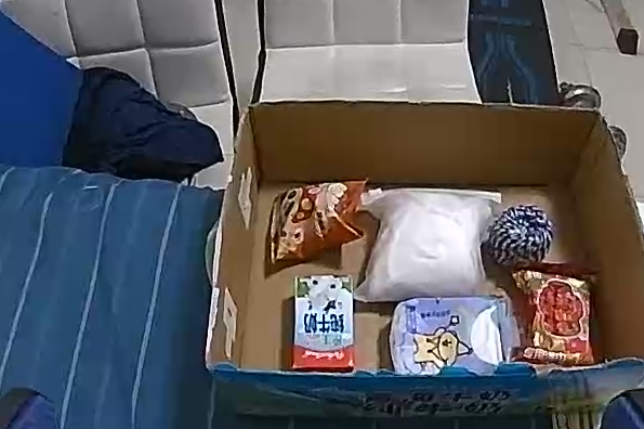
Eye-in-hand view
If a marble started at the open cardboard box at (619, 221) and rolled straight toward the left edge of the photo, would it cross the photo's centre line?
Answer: Yes
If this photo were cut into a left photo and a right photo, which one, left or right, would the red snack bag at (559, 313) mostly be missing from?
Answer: Left
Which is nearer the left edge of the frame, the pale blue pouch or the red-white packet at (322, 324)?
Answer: The red-white packet
